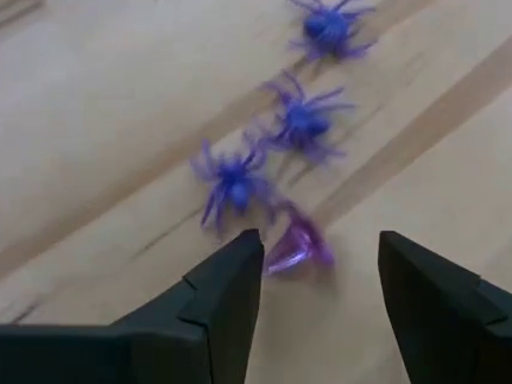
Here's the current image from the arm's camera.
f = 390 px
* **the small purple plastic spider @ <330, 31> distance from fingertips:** 7.7 cm
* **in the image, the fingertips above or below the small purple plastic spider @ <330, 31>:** below
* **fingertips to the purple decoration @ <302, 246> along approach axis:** 1.2 cm
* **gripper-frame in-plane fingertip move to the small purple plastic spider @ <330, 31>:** right by 0.4 cm / up by 6.0 cm
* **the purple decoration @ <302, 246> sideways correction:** left by 0.6 cm
